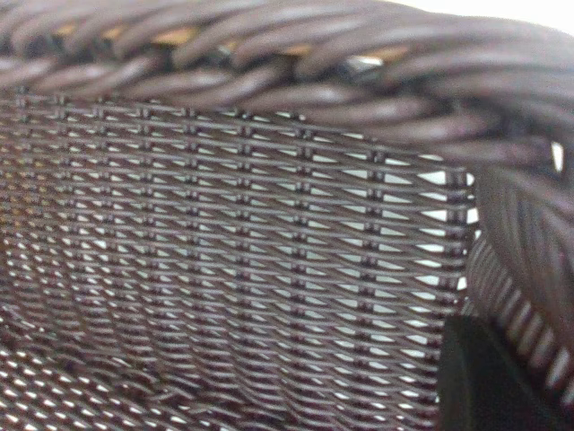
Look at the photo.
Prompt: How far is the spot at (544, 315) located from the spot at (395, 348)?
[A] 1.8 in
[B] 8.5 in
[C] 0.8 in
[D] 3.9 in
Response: [D] 3.9 in

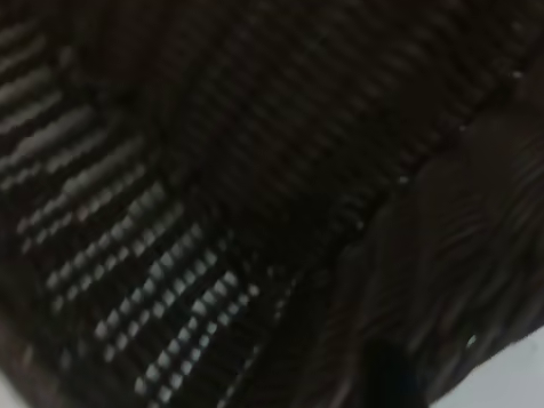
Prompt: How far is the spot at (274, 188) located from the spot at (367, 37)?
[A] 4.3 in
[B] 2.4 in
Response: [B] 2.4 in

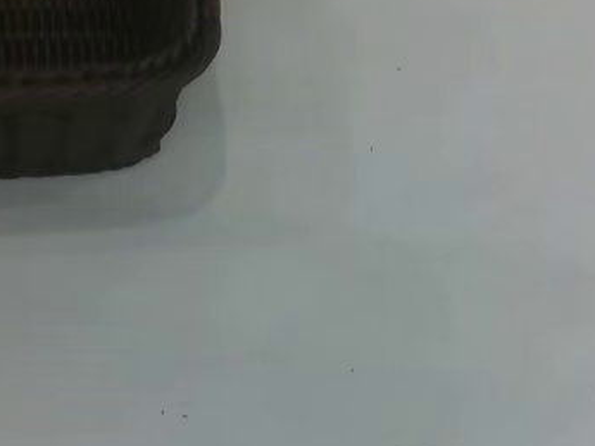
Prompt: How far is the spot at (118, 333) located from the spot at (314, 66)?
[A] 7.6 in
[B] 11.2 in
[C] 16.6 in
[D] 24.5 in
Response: [A] 7.6 in

